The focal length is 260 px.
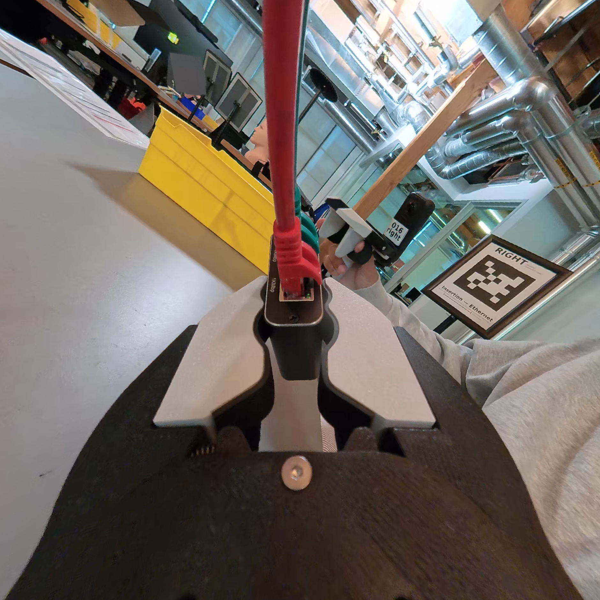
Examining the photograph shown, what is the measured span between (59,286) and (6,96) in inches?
12.95

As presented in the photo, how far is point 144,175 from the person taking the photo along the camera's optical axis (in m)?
0.403

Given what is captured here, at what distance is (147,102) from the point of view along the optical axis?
2.842m

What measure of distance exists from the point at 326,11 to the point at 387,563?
17.766ft

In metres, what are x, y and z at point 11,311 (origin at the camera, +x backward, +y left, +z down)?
(-0.133, 0.149, 0.006)

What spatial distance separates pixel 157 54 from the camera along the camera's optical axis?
10.855 feet

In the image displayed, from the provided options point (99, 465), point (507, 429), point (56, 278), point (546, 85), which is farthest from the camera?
point (546, 85)

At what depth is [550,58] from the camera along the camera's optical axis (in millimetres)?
2230

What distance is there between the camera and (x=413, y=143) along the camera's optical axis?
2.587 meters

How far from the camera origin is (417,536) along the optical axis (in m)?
0.042

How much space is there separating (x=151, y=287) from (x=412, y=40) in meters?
4.411

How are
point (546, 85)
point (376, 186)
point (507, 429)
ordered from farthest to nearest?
1. point (376, 186)
2. point (546, 85)
3. point (507, 429)

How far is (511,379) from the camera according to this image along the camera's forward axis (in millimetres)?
325

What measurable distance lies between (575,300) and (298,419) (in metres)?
3.315

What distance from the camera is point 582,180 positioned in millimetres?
2074

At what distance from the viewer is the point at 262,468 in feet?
0.167

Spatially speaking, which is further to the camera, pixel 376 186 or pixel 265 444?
pixel 376 186

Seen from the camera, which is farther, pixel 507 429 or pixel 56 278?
pixel 507 429

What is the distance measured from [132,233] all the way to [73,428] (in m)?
0.209

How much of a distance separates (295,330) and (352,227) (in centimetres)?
26.5

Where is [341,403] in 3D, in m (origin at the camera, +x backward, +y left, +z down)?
(-0.069, -0.011, 0.028)

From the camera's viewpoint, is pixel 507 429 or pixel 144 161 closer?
pixel 507 429

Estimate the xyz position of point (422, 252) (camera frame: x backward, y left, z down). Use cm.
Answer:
(-391.8, -187.8, -73.6)
